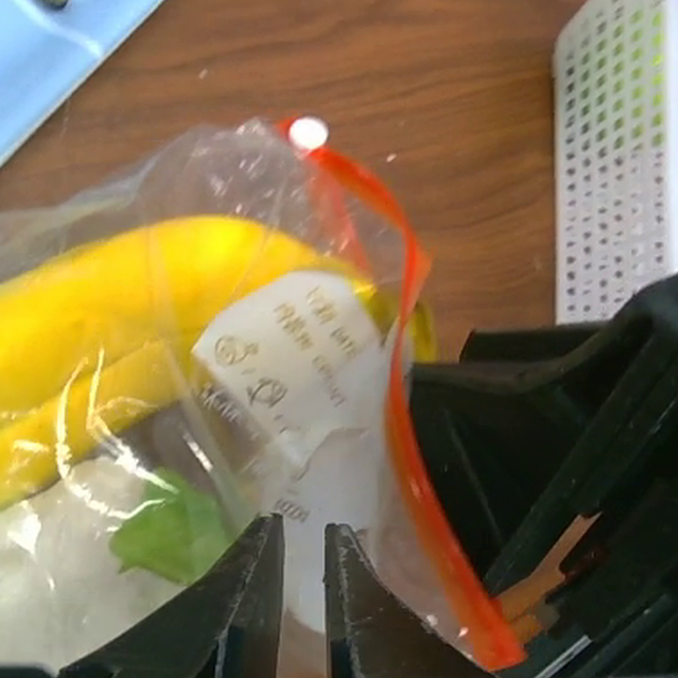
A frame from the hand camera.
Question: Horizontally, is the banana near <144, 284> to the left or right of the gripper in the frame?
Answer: left

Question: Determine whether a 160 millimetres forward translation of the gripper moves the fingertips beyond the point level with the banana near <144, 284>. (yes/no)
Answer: yes

